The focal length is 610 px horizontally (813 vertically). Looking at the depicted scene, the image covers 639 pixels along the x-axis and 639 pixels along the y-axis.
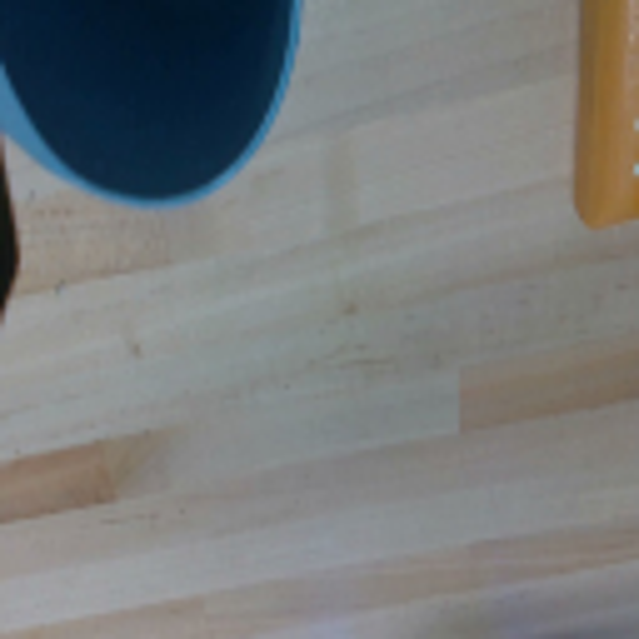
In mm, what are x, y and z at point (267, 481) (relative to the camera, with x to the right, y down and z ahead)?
(-31, 71, 355)

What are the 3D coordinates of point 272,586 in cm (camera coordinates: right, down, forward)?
(-3.1, 12.9, 39.8)

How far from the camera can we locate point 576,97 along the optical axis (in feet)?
0.851

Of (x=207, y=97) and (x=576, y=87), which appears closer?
(x=207, y=97)

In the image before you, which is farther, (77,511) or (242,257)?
(77,511)

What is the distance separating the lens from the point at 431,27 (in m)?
0.245

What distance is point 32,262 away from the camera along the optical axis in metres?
0.285

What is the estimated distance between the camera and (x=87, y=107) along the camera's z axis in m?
0.170

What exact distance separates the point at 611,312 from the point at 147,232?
22.7cm

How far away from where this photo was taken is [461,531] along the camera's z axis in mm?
380

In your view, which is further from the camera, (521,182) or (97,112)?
(521,182)

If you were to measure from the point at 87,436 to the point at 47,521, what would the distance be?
0.060 meters

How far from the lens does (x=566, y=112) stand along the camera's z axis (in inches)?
10.34

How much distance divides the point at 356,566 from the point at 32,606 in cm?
20.8

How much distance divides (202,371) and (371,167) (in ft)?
0.391

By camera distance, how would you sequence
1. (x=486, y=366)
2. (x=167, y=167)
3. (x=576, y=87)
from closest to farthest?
(x=167, y=167) → (x=576, y=87) → (x=486, y=366)

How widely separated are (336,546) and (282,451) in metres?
0.070

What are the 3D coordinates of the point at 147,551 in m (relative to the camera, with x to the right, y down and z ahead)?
(-0.105, 0.107, 0.377)

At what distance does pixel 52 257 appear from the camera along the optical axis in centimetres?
28.4

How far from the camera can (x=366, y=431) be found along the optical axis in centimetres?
34.1

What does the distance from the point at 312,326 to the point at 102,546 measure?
175 millimetres

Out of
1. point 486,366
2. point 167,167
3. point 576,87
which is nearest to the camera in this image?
point 167,167

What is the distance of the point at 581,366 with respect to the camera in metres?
0.325
